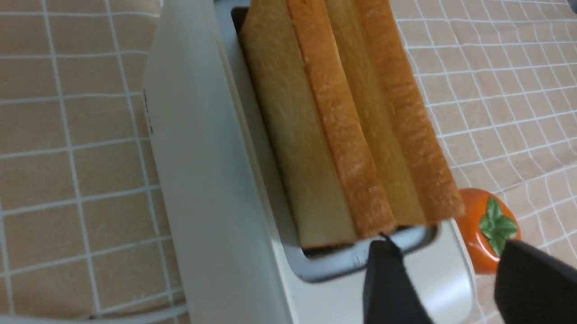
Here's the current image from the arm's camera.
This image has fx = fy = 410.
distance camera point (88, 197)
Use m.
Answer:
0.286 m
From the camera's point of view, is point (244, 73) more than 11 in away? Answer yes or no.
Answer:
no
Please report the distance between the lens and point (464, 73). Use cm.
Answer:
54.6 cm
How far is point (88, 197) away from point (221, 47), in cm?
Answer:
17.3 cm
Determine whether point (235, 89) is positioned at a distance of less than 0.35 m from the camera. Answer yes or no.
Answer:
yes
